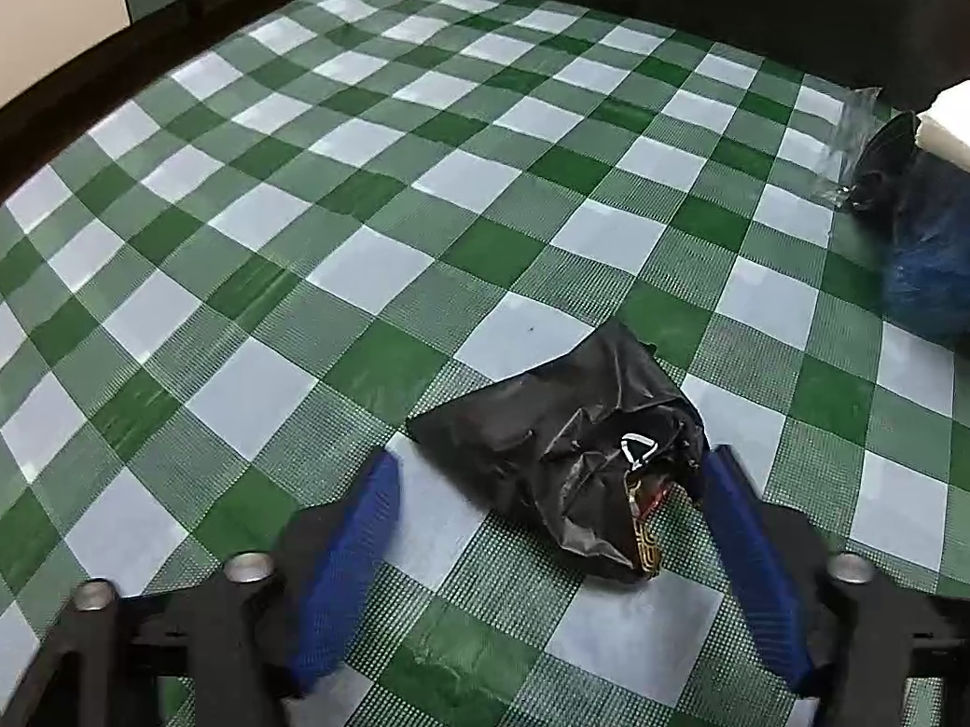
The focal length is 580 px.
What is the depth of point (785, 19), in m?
0.304
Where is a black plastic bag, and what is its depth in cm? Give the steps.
Position in the image: (576, 447)
Endpoints: (507, 517), (670, 378)
Span in the image = √((670 − 507)² + (517 − 378)²) = 214 px
Actual span ≈ 4.9 cm
Depth = focal length × actual span ÷ span in the image = 580 × 4.9 ÷ 214 = 13.3 cm
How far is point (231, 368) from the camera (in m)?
0.151
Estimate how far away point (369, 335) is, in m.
0.163
